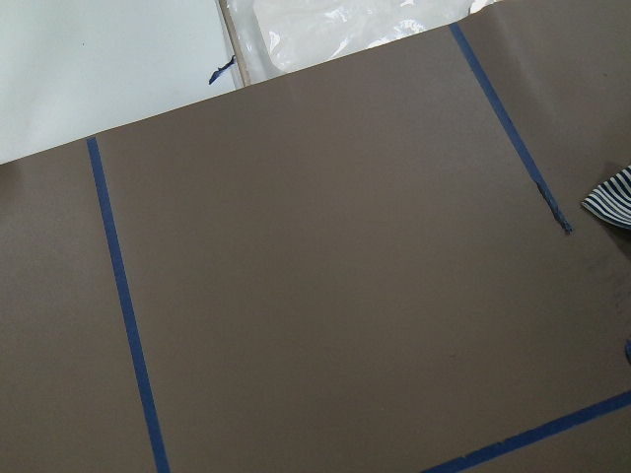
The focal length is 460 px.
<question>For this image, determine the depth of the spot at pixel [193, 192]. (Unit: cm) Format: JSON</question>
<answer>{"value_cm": 44.9}</answer>
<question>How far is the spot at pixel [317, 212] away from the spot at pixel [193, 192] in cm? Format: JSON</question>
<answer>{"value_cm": 12.4}</answer>
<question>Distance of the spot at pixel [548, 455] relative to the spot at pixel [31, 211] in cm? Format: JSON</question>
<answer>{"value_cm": 51.6}</answer>
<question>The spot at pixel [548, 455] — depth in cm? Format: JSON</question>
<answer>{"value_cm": 37.0}</answer>
